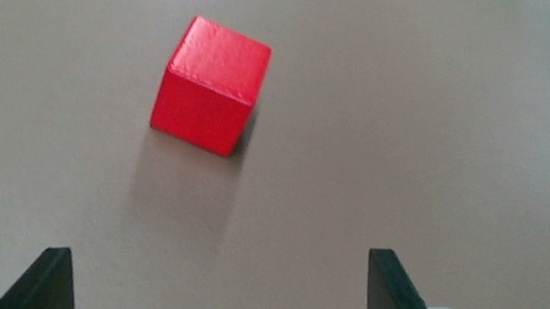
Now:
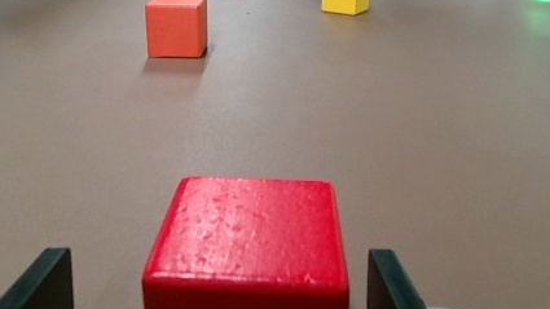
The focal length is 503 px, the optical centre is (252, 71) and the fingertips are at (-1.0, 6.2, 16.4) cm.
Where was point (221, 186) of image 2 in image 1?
[213, 28]
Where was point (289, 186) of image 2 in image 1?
[249, 43]
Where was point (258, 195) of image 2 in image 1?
[231, 42]
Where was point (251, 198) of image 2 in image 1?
[227, 42]
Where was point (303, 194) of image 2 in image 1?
[254, 51]
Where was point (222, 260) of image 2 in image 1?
[203, 70]
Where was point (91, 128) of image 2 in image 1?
out of view
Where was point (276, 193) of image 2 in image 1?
[240, 44]
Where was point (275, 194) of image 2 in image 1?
[239, 45]
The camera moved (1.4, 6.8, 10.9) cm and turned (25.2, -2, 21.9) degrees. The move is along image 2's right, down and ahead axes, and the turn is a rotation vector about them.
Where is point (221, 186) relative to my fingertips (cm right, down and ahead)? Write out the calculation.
Same point in image 1: (213, 28)
Lens distortion: small
Corrected for the turn = (213, 28) rotated by (-25.2, 2, -21.9) degrees = (259, 267)
Parallax in y = 267 − 186 = 81 px
Pixels from centre = 267 − 71 = 196 px
Depth = (focal length × move down − pixels from centre × move ahead) ÷ parallax = (503 × 6.8 − 196 × 10.9) ÷ 81 = (3420.4 − 2136.4) ÷ 81 = 1284 ÷ 81 = 15.9 cm
Right of the camera = (x − centre x) × depth ÷ focal length = (221 − 252) × 15.9 ÷ 503 = -1.0 cm
Down from the camera = (y − centre y) × depth ÷ focal length = (186 − 71) × 15.9 ÷ 503 = 3.6 cm
Offset = (right, down, depth) − fingertips = (-1.0, 3.6, 15.9) − (-1.0, 6.2, 16.4) = (0.0, -2.6, -0.5) cm
Would the fingertips close on that exact spot? no
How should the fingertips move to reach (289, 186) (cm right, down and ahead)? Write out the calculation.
Same point in image 1: (249, 43)
Lens distortion: small
Corrected for the turn = (249, 43) rotated by (-25.2, 2, -21.9) degrees = (300, 268)
Parallax in y = 268 − 186 = 82 px
Pixels from centre = 268 − 71 = 197 px
Depth = (focal length × move down − pixels from centre × move ahead) ÷ parallax = (503 × 6.8 − 197 × 10.9) ÷ 82 = (3420.4 − 2147.3) ÷ 82 = 1273.1 ÷ 82 = 15.5 cm
Right of the camera = (x − centre x) × depth ÷ focal length = (289 − 252) × 15.5 ÷ 503 = 1.1 cm
Down from the camera = (y − centre y) × depth ÷ focal length = (186 − 71) × 15.5 ÷ 503 = 3.5 cm
Offset = (right, down, depth) − fingertips = (1.1, 3.5, 15.5) − (-1.0, 6.2, 16.4) = (2.1, -2.7, -0.9) cm
Would the fingertips close on that exact spot? no
